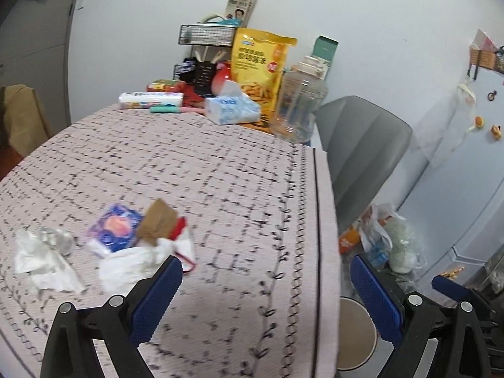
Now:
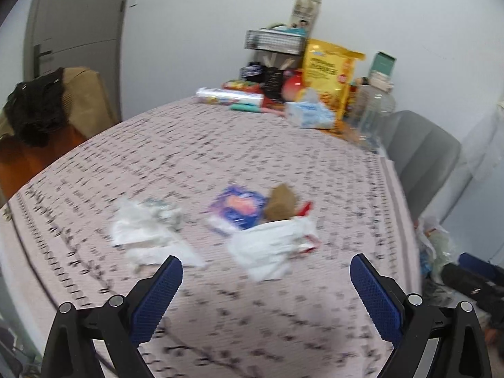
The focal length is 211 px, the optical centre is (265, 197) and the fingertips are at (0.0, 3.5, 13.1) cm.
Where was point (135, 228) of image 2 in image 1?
[30, 257]
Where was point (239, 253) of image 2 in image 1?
[105, 280]
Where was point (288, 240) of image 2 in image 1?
[139, 268]
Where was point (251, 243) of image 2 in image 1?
[110, 270]
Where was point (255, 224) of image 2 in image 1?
[126, 246]
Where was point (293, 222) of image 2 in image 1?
[144, 250]
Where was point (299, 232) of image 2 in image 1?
[149, 260]
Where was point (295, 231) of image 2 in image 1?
[146, 259]
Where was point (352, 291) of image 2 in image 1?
[231, 321]
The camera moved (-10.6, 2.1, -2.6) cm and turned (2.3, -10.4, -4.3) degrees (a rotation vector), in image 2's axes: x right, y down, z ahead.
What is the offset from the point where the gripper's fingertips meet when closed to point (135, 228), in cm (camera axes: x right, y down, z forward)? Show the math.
Same point in image 1: (30, 257)
Lens distortion: too large to triangulate
Depth ~ 16.6 cm
Right of the camera ~ -12.0 cm
Down from the camera ~ 2.8 cm
Offset = (right, down, depth) - fingertips = (-12.0, 2.8, 16.6) - (0.0, 3.5, 13.1) = (-12.0, -0.7, 3.5) cm
Between the fingers? no
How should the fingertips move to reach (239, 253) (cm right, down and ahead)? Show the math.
Same point in image 1: (105, 280)
Lens distortion: too large to triangulate
Depth ~ 19.9 cm
Right of the camera = (x - centre x) * depth / focal length = (239 - 265) * 19.9 / 211 = -2.5 cm
Down from the camera = (y - centre y) * depth / focal length = (253 - 197) * 19.9 / 211 = 5.3 cm
Offset = (right, down, depth) - fingertips = (-2.5, 5.3, 19.9) - (0.0, 3.5, 13.1) = (-2.5, 1.8, 6.8) cm
Between the fingers? no
